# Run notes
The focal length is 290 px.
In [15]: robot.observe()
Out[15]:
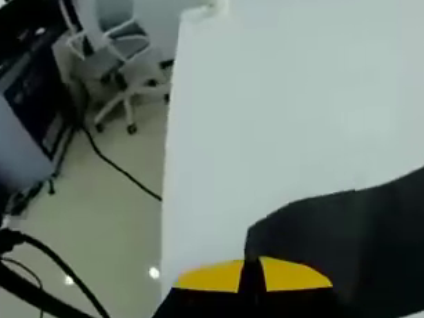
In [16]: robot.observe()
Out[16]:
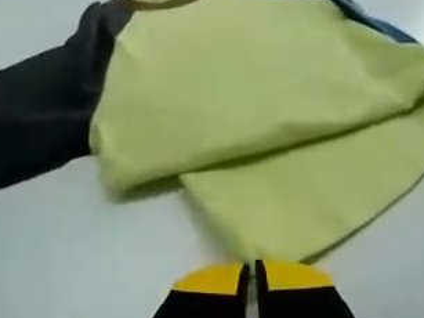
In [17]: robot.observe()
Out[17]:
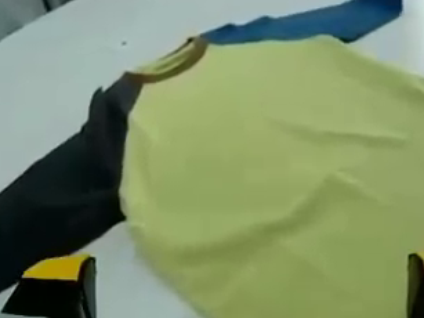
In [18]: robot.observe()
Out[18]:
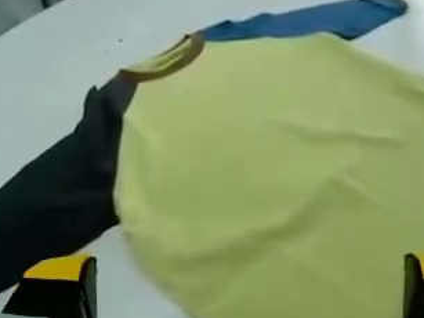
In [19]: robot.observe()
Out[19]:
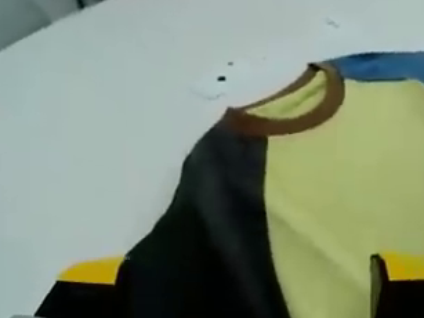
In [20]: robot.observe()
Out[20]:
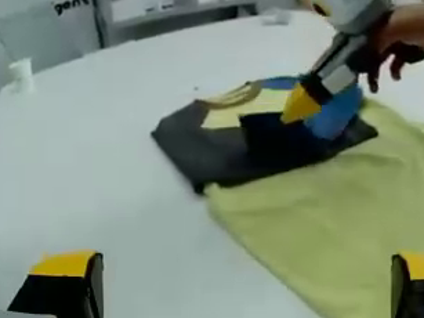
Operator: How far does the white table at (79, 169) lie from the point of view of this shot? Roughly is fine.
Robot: 15 inches
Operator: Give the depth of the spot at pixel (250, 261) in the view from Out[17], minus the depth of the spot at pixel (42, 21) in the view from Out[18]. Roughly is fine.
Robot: -19 inches
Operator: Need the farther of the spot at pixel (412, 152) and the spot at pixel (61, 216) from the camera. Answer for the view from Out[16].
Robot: The spot at pixel (412, 152)
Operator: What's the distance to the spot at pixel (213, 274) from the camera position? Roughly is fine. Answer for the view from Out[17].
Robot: 7 inches
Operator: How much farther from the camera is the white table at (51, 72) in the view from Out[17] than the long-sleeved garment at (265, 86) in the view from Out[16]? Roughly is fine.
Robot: 8 inches
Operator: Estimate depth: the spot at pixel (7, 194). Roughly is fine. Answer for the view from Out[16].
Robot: 6 inches
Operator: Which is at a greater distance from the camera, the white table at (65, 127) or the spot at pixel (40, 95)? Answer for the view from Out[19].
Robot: The spot at pixel (40, 95)
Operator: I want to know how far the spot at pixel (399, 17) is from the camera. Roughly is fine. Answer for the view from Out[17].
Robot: 17 inches
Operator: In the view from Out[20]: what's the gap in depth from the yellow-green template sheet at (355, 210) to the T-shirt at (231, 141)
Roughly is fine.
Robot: 5 inches
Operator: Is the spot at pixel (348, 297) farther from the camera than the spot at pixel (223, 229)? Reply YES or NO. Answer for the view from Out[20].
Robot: NO
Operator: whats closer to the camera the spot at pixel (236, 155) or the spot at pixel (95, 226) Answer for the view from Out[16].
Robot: The spot at pixel (95, 226)
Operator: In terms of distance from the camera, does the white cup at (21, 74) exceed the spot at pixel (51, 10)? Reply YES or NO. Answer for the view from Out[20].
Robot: NO
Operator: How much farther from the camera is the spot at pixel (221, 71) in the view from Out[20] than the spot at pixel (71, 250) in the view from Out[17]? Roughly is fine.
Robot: 17 inches
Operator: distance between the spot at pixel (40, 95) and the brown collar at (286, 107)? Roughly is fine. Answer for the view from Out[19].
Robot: 13 inches
